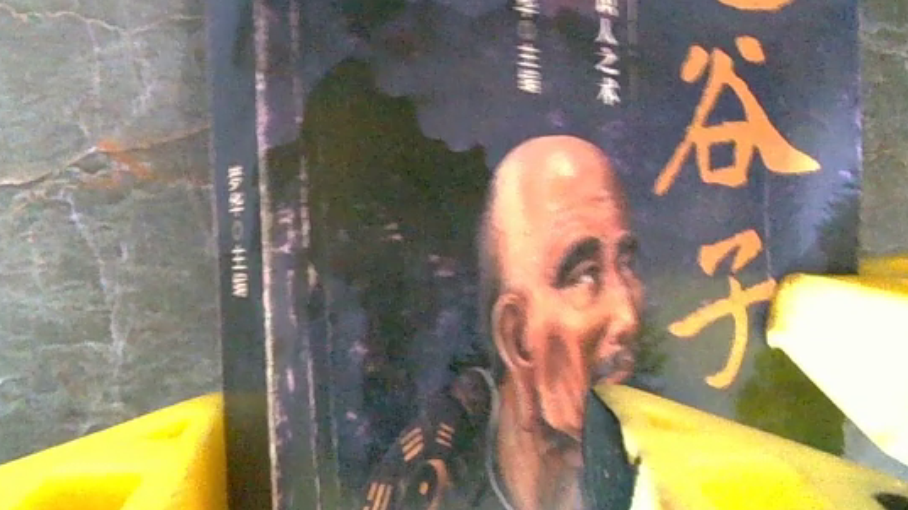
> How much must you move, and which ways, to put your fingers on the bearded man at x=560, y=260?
22 mm right, 8 mm up, 30 mm forward
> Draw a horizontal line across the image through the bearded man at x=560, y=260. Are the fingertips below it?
yes
